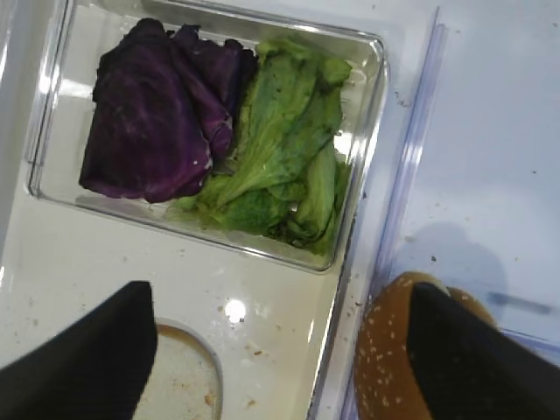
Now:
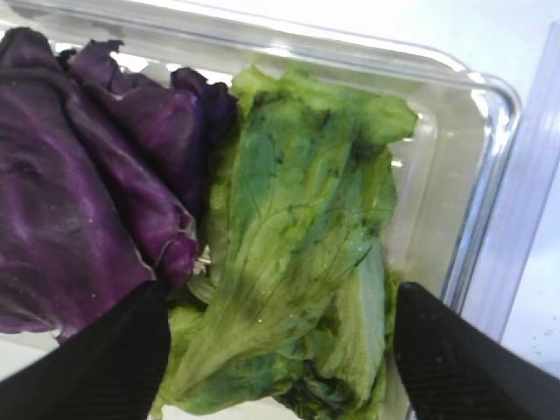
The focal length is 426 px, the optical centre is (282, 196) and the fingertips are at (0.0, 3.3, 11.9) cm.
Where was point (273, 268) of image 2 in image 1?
[272, 142]
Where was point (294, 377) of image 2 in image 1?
[281, 215]
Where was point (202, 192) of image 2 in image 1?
[236, 111]
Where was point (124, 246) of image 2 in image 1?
[195, 127]
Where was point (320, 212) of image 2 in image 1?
[299, 114]
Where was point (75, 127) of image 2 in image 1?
[173, 64]
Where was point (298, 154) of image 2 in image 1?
[289, 85]
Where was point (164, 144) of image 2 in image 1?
[219, 77]
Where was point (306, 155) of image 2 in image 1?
[293, 86]
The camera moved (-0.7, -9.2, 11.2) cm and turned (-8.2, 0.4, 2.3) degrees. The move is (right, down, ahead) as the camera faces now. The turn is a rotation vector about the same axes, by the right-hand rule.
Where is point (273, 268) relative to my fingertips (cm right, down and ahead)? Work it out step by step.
In image 1: (272, 142)
Lens distortion: small
Corrected for the turn = (272, 142) rotated by (8.2, -0.4, -2.3) degrees = (265, 79)
Disparity in y = 79 - 268 = -189 px
Pixels from centre = 79 - 196 = -117 px
Depth = (focal length * move down - pixels from centre * move ahead) / disparity = (426 * (-9.2) - (-117) * 11.2) / (-189) = (-3919.2 - (-1310.4)) / (-189) = -2608.8 / (-189) = 13.8 cm
Right of the camera = (x - centre x) * depth / focal length = (273 - 282) * 13.8 / 426 = -0.3 cm
Down from the camera = (y - centre y) * depth / focal length = (268 - 196) * 13.8 / 426 = 2.3 cm
Offset = (right, down, depth) - fingertips = (-0.3, 2.3, 13.8) - (0.0, 3.3, 11.9) = (-0.3, -1.0, 1.9) cm
If I closed now, would that point be between the fingertips? no
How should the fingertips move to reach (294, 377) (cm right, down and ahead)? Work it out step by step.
In image 1: (281, 215)
Lens distortion: small
Corrected for the turn = (281, 215) rotated by (8.2, -0.4, -2.3) degrees = (278, 154)
Disparity in y = 154 - 377 = -223 px
Pixels from centre = 154 - 196 = -42 px
Depth = (focal length * move down - pixels from centre * move ahead) / disparity = (426 * (-9.2) - (-42) * 11.2) / (-223) = (-3919.2 - (-470.4)) / (-223) = -3448.8 / (-223) = 15.5 cm
Right of the camera = (x - centre x) * depth / focal length = (294 - 282) * 15.5 / 426 = 0.4 cm
Down from the camera = (y - centre y) * depth / focal length = (377 - 196) * 15.5 / 426 = 6.6 cm
Offset = (right, down, depth) - fingertips = (0.4, 6.6, 15.5) - (0.0, 3.3, 11.9) = (0.4, 3.3, 3.6) cm
If I closed now, would that point be between the fingertips? no
